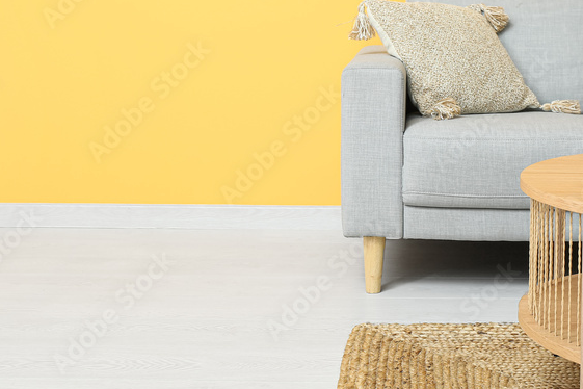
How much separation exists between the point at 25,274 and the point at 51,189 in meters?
0.72

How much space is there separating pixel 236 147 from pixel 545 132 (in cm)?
135

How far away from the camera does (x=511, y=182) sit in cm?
232

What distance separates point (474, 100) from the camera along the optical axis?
2.63 m

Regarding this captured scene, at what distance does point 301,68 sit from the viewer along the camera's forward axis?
325cm

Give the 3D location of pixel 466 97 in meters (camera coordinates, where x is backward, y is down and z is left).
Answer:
(-2.61, -0.30, -0.55)

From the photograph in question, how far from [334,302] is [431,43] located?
2.82 ft

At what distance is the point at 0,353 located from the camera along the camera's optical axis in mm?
2113

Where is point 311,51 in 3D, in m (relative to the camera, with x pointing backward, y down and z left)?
(-3.24, -0.55, -0.08)

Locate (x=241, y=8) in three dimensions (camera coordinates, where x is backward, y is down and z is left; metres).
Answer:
(-3.24, -0.71, 0.19)

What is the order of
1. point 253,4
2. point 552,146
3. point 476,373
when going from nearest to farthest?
point 476,373
point 552,146
point 253,4

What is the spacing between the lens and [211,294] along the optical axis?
8.28ft

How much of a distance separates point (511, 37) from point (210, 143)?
123 centimetres

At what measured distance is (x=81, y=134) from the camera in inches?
133

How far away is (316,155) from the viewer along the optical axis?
3.30 metres

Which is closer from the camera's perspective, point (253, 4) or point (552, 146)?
point (552, 146)

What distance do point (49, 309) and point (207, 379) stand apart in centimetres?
71

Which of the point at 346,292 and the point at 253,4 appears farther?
the point at 253,4

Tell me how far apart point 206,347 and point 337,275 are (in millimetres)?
687

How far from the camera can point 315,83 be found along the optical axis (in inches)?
128

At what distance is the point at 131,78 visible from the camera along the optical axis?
332 cm

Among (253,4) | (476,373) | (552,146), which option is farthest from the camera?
(253,4)

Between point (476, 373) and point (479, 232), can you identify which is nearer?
point (476, 373)
